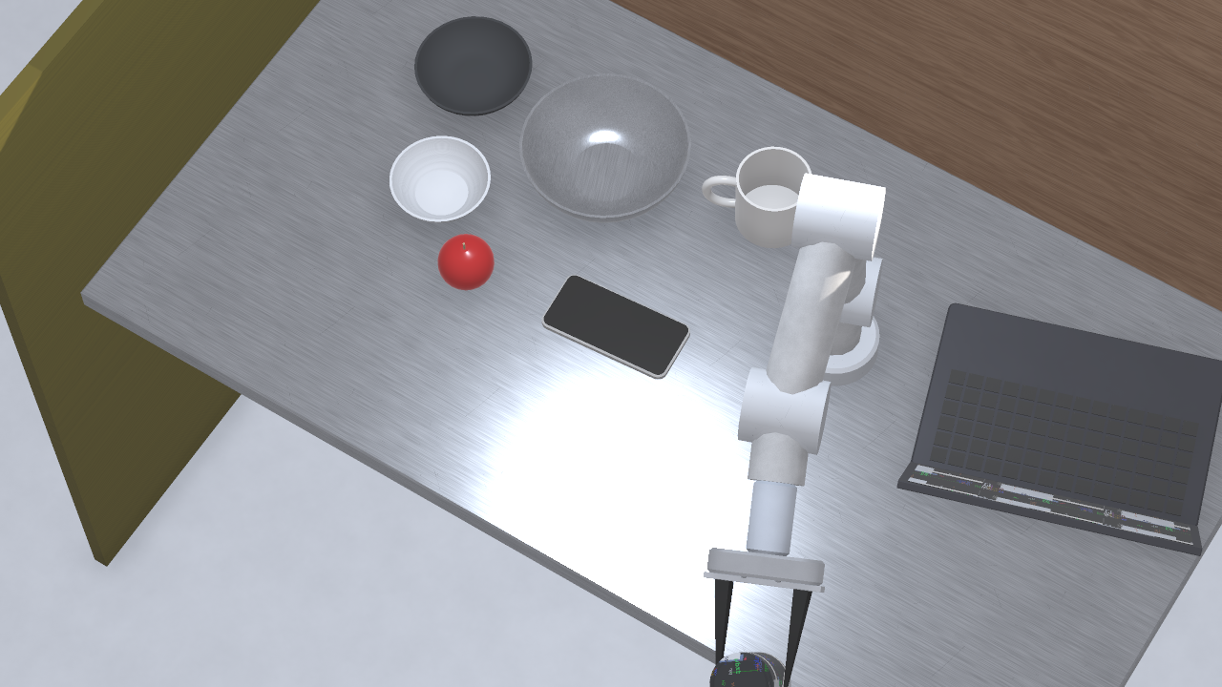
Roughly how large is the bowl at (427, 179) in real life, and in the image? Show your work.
Actual size ≈ 10.9 cm
Endpoints: (389, 179), (490, 179)
Apparent size = 490 − 389 = 101 px
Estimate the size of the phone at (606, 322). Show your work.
Actual size ≈ 14.9 cm
Endpoints: (554, 298), (678, 355)
Apparent size = √((678 − 554)² + (355 − 298)²) = 136 px
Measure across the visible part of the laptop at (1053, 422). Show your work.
Actual size ≈ 29.9 cm
Endpoints: (927, 394), (1209, 458)
Apparent size = √((1209 − 927)² + (458 − 394)²) = 289 px
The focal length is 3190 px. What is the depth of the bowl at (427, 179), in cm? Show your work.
Depth = focal length × actual size / apparent size = 3190 × 10.9 / 101 = 344.3 cm
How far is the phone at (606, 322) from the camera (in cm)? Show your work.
Depth = focal length × actual size / apparent size = 3190 × 14.9 / 136 = 349.5 cm
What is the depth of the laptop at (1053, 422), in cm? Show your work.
Depth = focal length × actual size / apparent size = 3190 × 29.9 / 289 = 330.0 cm
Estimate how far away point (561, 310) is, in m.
3.415
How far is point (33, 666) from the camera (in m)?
4.107
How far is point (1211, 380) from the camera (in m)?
3.355
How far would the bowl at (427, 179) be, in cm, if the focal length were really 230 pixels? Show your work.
Depth = focal length × actual size / apparent size = 230 × 10.9 / 101 = 24.8 cm
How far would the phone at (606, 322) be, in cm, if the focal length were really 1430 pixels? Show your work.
Depth = focal length × actual size / apparent size = 1430 × 14.9 / 136 = 156.7 cm
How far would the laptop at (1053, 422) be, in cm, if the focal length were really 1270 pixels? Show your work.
Depth = focal length × actual size / apparent size = 1270 × 29.9 / 289 = 131.4 cm
